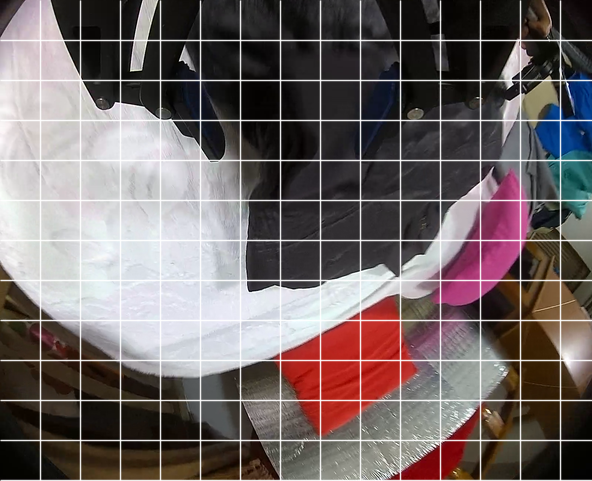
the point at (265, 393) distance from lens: 624 millimetres
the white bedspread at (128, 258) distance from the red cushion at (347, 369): 623 millimetres
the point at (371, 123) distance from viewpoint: 86 millimetres
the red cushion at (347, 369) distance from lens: 540 millimetres
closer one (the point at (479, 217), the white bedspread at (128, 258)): the white bedspread at (128, 258)
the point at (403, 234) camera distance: 337 millimetres
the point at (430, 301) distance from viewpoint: 836 millimetres
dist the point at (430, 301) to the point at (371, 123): 1038 millimetres
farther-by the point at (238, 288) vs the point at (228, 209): 68 millimetres
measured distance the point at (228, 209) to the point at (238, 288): 117 millimetres
